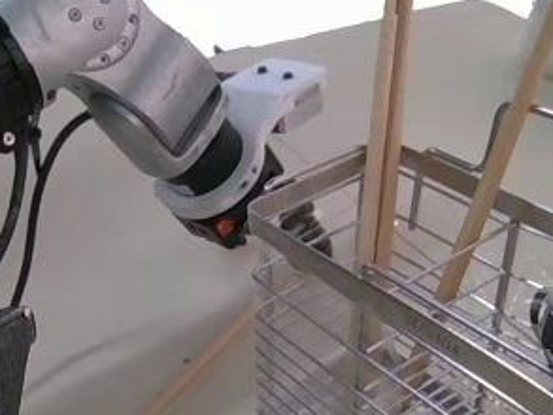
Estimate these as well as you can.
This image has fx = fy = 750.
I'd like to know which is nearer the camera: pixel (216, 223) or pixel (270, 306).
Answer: pixel (270, 306)
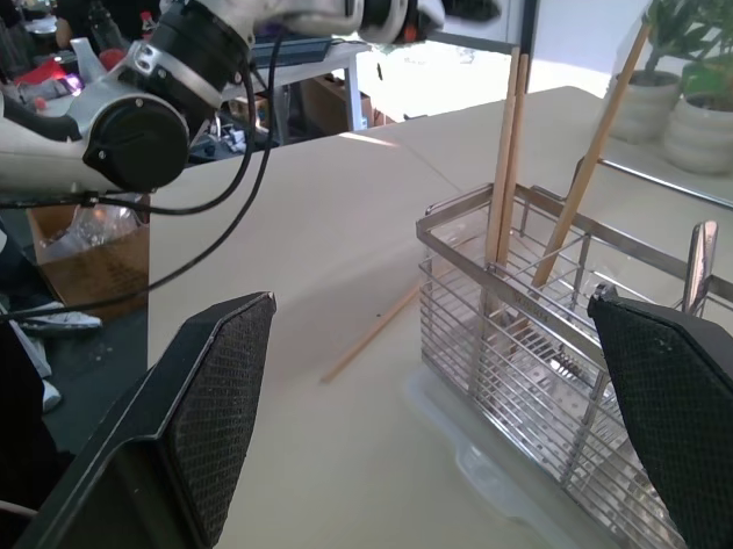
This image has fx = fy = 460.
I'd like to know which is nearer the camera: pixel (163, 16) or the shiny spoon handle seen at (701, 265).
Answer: the shiny spoon handle seen at (701, 265)
